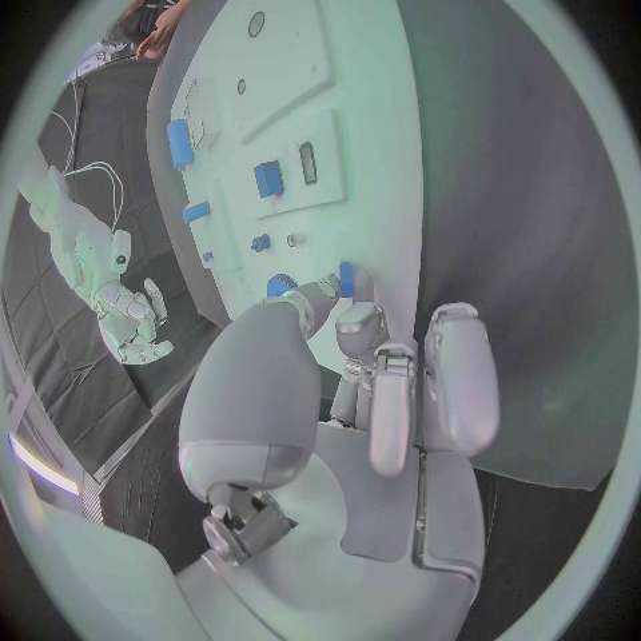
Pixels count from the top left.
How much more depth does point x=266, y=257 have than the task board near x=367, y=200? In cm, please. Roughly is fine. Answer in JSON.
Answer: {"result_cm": 9}
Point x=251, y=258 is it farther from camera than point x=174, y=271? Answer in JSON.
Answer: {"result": false}
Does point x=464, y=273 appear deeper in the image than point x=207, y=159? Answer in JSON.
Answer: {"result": false}
